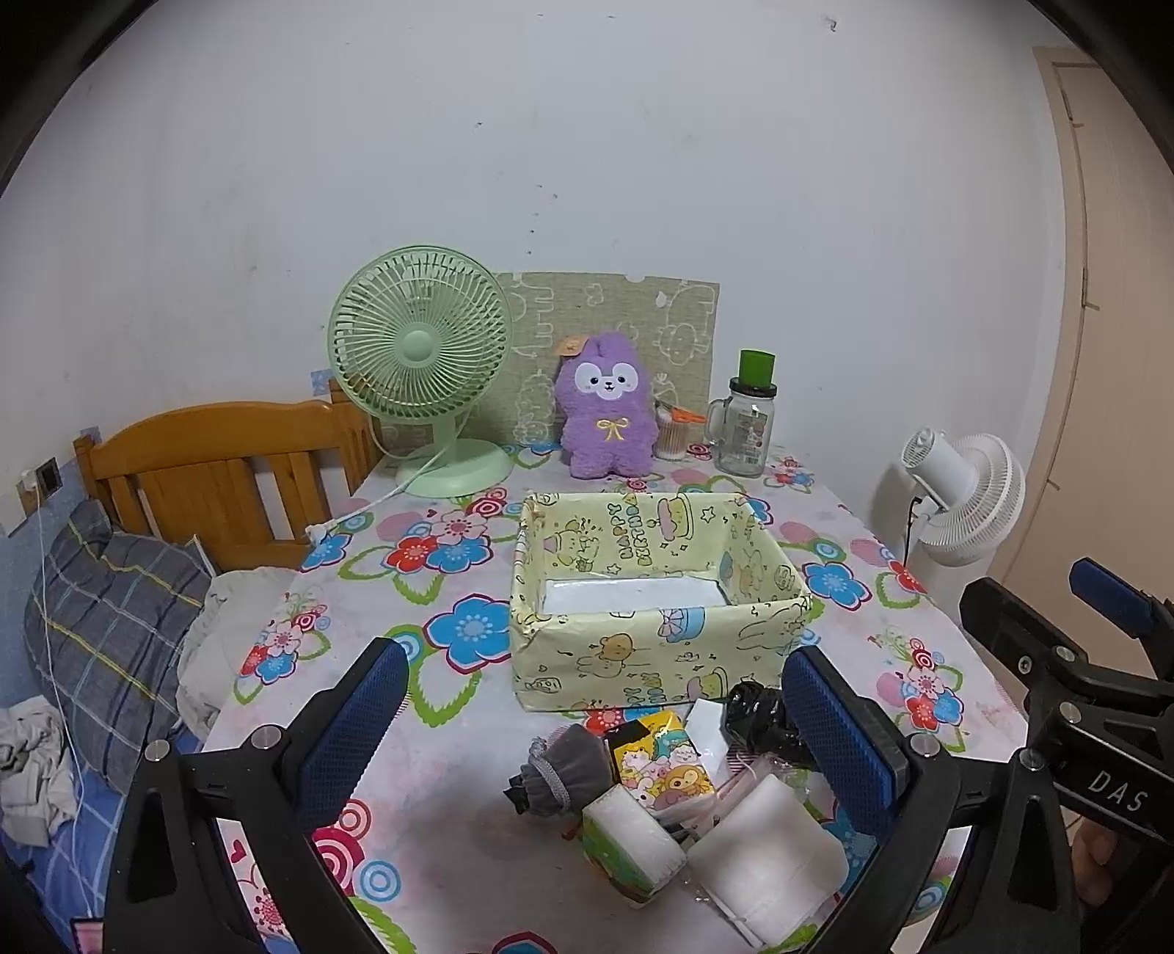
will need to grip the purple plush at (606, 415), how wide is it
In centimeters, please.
13.5
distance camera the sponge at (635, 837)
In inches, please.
6.5
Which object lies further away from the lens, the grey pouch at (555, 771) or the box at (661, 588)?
box
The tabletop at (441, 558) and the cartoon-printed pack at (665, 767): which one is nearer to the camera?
cartoon-printed pack
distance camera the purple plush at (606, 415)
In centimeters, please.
61.0
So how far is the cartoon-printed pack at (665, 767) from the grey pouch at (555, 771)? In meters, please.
0.063
